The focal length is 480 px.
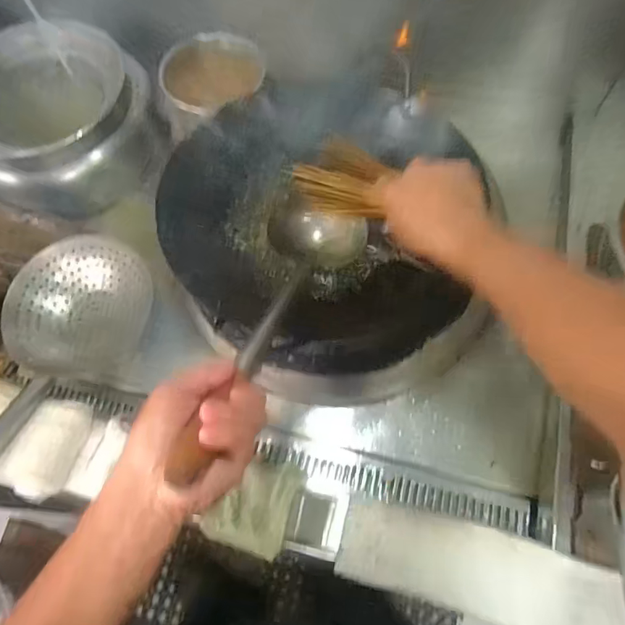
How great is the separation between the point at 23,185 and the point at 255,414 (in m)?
0.758

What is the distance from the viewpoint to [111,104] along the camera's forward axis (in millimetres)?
832

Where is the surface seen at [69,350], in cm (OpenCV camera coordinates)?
(-38.2, 6.0, 75.4)

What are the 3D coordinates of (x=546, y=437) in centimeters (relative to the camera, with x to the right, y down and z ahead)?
(33.3, 17.8, 68.3)

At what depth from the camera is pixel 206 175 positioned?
2.339ft

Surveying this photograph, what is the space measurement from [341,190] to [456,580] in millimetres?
499

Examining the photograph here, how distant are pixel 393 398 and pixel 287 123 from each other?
1.488 ft

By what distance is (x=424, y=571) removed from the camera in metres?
0.560

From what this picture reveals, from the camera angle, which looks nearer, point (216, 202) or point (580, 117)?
point (216, 202)

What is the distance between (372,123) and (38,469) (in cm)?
68.4

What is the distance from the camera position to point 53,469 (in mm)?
634

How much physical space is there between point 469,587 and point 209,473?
0.378 metres

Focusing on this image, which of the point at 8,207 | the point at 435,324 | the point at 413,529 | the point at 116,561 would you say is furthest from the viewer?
the point at 8,207

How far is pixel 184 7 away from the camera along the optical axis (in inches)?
38.11

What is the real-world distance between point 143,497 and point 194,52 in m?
0.802

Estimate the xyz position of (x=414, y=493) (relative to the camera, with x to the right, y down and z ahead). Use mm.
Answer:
(146, 259, 686)

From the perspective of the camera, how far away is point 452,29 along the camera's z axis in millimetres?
1049

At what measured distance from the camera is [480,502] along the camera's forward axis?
0.671 m

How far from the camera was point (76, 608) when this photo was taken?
29.9 cm

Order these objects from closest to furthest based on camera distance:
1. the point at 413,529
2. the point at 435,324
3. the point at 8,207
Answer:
1. the point at 413,529
2. the point at 435,324
3. the point at 8,207

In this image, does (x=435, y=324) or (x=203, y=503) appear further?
(x=435, y=324)

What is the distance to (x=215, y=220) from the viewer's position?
28.04 inches
